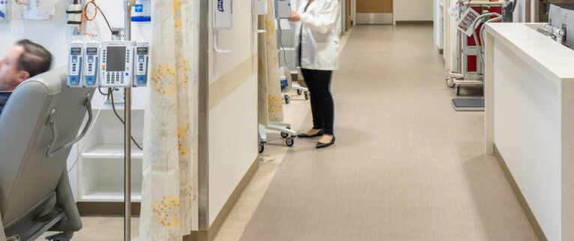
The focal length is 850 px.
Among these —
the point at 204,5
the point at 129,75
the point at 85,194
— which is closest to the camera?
the point at 129,75

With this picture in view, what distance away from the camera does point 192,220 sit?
161 inches

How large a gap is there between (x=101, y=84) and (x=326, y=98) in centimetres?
373

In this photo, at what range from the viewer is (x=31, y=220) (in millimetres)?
3933

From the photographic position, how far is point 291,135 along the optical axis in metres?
7.04

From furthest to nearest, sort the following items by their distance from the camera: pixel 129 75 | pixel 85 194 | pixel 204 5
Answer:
pixel 85 194, pixel 204 5, pixel 129 75

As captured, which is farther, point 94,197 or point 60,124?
point 94,197

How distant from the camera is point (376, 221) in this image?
4813 millimetres

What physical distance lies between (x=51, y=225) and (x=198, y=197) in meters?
0.73

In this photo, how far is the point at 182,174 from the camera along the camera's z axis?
13.1ft

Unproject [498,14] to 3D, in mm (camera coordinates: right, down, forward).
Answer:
(2257, -1130, 8999)

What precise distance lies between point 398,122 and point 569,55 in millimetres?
3904

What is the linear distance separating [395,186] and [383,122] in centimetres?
243

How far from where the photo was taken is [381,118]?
323 inches

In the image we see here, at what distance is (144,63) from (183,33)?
36 cm

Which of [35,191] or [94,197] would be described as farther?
[94,197]

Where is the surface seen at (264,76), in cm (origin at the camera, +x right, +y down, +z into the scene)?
(-17, -34, 665)

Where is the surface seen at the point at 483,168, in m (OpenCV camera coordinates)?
(1.41, 0.34, 6.09)

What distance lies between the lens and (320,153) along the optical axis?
6.70 metres

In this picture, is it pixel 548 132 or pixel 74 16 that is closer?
pixel 548 132

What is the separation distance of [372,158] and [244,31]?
1700 millimetres

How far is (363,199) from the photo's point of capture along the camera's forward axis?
530cm

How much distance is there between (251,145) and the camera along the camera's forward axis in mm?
5813
